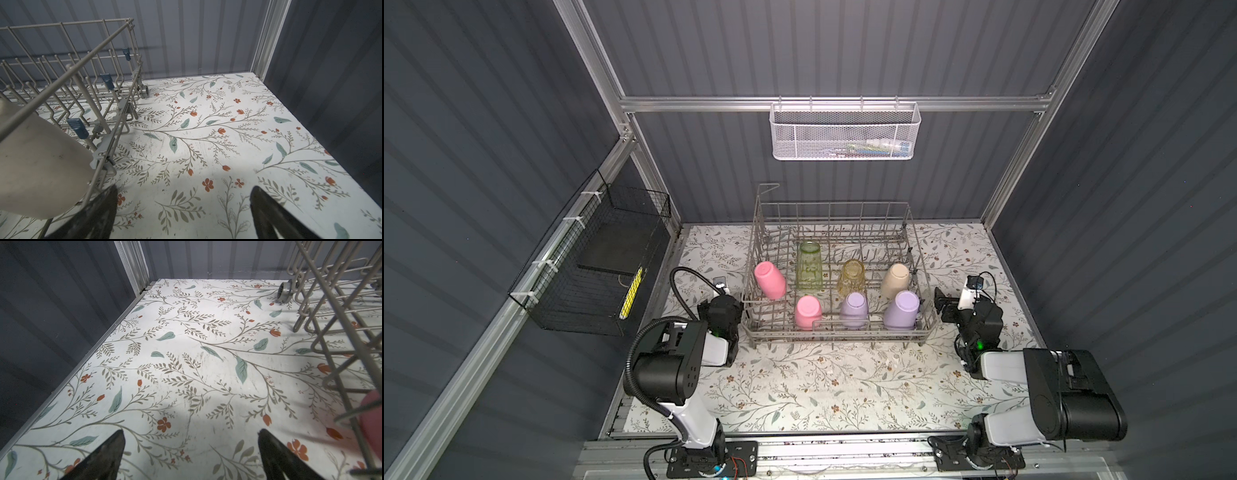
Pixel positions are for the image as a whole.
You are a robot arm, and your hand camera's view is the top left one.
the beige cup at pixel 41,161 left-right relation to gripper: left
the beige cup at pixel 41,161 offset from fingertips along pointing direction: 0.019m
